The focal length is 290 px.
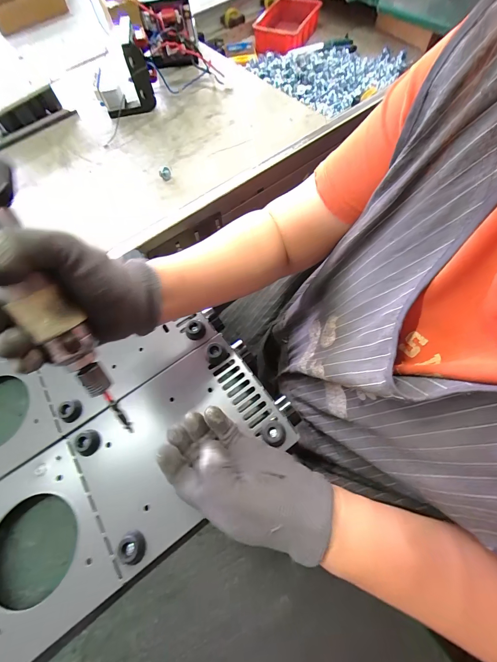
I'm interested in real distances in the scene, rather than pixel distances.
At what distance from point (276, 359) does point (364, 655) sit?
13.16 inches

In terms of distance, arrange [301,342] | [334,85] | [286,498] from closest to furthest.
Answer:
[286,498], [301,342], [334,85]

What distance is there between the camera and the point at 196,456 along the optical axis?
282mm

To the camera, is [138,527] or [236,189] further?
[236,189]

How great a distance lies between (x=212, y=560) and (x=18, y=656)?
0.168 metres

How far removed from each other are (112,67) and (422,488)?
0.945 m

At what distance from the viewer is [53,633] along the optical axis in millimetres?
250

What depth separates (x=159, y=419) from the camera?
31.5 centimetres

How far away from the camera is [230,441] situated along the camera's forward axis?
27.7cm

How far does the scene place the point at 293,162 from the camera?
0.521 m

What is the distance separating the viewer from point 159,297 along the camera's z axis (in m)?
0.232

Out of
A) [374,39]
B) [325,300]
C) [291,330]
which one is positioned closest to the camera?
[325,300]

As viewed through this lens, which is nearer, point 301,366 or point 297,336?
point 301,366

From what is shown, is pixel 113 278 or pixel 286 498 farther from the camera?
pixel 286 498

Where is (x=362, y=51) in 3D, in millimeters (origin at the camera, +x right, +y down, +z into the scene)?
(307, -761, 756)

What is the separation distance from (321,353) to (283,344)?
0.508ft

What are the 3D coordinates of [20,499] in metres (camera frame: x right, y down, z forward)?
(-0.229, 0.168, 0.287)

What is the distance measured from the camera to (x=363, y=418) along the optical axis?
29.3 cm

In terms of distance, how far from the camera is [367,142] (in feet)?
0.740

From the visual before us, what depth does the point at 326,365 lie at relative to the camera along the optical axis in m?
0.295

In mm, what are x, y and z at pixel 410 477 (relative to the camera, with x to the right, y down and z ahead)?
(139, 126, 261)

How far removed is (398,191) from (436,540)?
0.878 feet

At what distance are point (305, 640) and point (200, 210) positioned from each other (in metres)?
0.520
